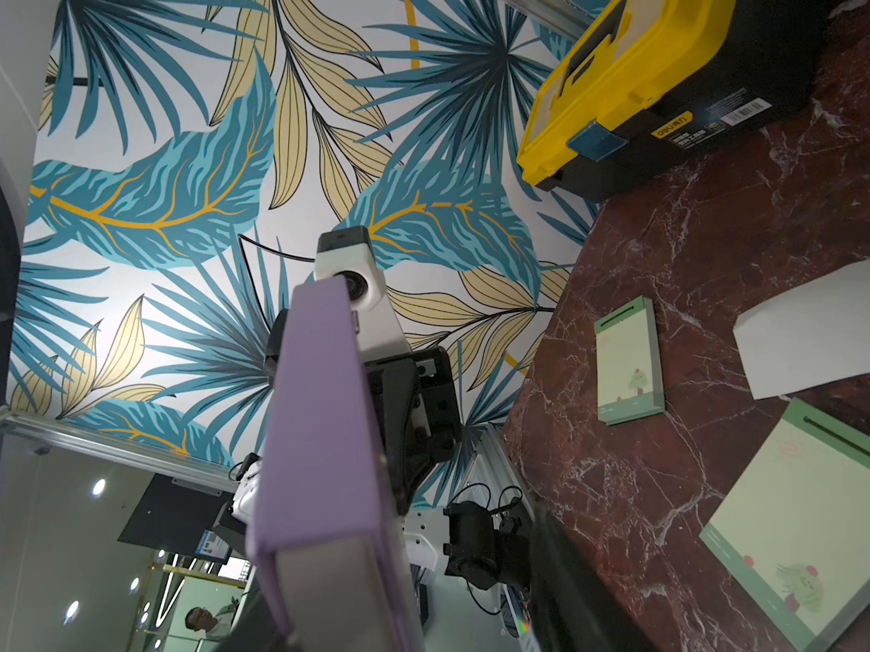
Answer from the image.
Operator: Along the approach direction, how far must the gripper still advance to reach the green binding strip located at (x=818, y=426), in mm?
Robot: 157
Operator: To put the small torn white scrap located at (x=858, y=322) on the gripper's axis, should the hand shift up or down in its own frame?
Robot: down
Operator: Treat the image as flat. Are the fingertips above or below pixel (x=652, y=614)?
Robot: above
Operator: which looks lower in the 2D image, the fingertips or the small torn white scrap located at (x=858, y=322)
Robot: the fingertips
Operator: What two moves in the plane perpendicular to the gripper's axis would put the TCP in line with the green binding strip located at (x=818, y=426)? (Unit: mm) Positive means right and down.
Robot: 296, 105
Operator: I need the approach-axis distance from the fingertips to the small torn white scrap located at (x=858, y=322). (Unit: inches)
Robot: 7.8
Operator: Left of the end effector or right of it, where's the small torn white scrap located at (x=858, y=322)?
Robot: right
